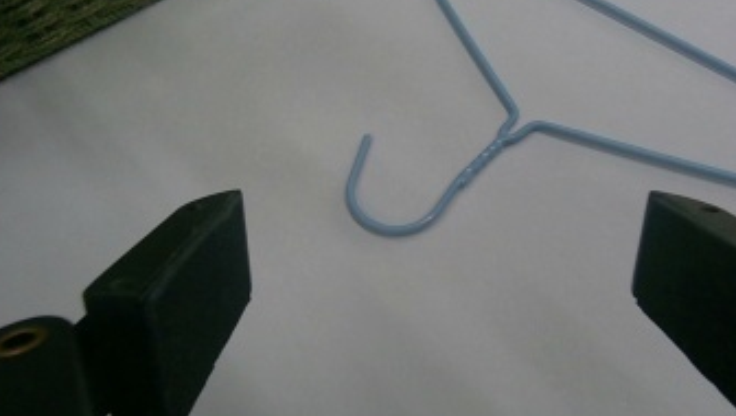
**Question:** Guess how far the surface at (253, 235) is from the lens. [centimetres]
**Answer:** Around 23.2 cm.

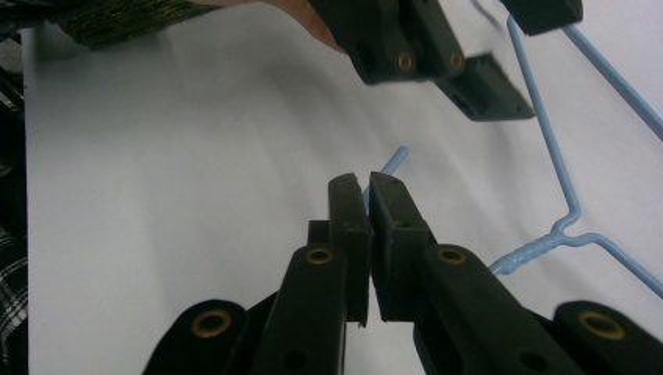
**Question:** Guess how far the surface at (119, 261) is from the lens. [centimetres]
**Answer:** Around 19.4 cm.

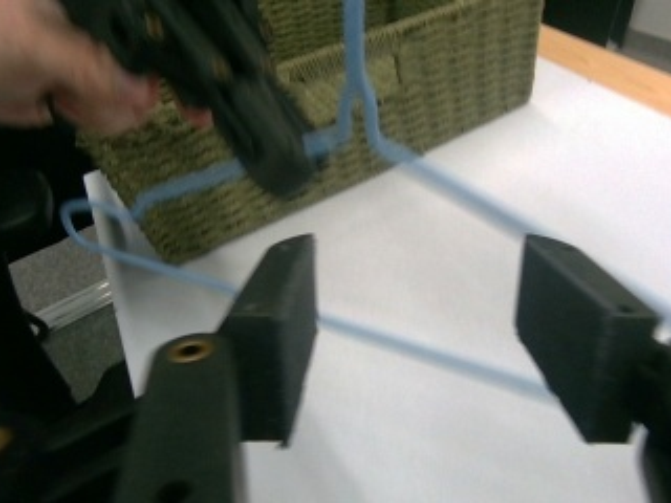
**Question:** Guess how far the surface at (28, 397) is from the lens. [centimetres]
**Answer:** Around 47.2 cm.

